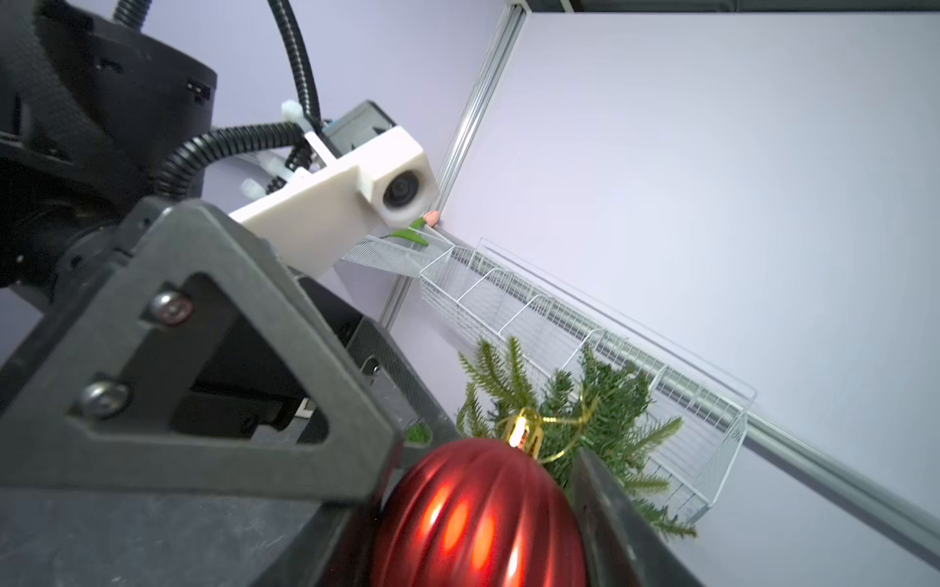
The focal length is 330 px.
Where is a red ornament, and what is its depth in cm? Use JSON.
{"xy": [478, 518], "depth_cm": 6.6}
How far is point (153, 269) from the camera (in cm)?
6.2
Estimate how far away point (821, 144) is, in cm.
46.7
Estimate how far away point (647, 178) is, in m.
0.606
